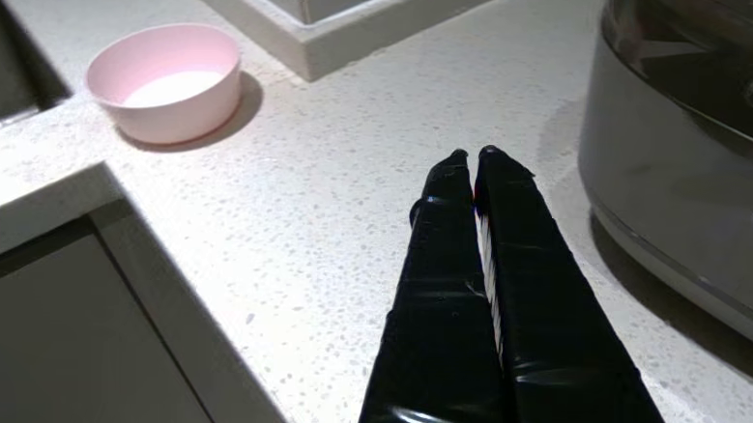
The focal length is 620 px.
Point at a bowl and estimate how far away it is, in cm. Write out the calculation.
Pixel: (163, 72)
Edges: (92, 96), (239, 73)
Apparent size = √((239 - 92)² + (96 - 73)²) = 149 px
True size ≈ 11.9 cm
Distance from the camera = focal length × true size / apparent size = 620 × 11.9 / 149 = 49.5 cm
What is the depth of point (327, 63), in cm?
53.8
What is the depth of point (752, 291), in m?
0.29
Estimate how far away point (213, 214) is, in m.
0.43
